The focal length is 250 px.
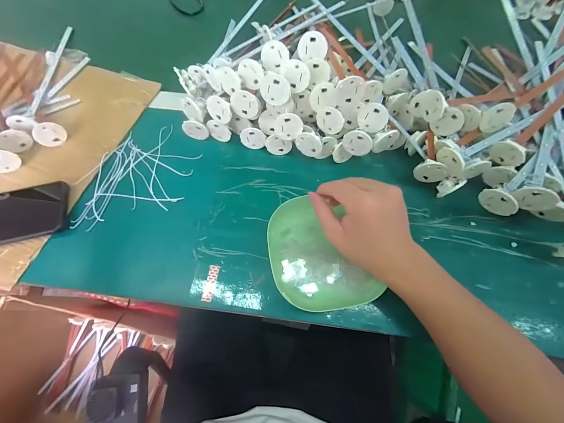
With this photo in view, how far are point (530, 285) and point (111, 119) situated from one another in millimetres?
652

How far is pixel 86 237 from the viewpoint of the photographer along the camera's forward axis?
34.8 centimetres

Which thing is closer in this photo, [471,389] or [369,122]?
[471,389]

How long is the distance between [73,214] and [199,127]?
21.5 cm

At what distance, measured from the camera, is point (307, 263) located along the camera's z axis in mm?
326

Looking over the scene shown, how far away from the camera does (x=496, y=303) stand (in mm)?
309

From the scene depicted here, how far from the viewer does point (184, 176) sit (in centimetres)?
38.1

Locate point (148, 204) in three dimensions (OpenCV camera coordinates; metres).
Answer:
(-0.191, -0.011, 0.365)

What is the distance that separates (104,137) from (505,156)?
0.578 meters

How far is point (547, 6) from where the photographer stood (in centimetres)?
54.9

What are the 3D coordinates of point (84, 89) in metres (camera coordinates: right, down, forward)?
(-0.348, -0.215, 0.448)

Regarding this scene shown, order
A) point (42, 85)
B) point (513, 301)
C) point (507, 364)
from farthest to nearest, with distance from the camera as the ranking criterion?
1. point (42, 85)
2. point (513, 301)
3. point (507, 364)

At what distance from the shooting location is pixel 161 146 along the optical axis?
40.1cm

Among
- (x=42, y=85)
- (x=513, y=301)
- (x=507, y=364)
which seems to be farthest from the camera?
(x=42, y=85)

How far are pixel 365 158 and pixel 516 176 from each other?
18.7 centimetres

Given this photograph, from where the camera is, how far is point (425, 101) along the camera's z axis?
0.341 metres

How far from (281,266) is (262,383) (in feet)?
1.174

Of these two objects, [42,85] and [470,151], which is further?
[42,85]

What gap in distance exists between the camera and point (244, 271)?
327mm

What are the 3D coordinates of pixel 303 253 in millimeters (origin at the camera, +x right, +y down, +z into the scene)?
(28, 55, 330)

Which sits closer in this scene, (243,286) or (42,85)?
(243,286)

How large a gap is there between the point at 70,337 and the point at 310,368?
0.904 metres

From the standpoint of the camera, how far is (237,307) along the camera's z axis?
309 mm
